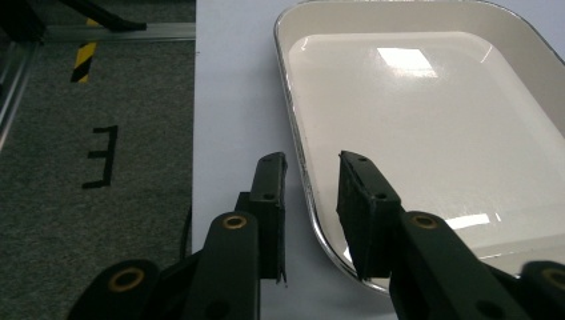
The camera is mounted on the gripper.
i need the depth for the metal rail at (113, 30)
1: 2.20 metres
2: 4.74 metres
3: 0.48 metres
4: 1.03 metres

4

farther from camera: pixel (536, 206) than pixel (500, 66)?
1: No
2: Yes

1

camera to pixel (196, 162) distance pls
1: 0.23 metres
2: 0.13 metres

2

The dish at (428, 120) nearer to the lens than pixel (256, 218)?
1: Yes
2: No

2

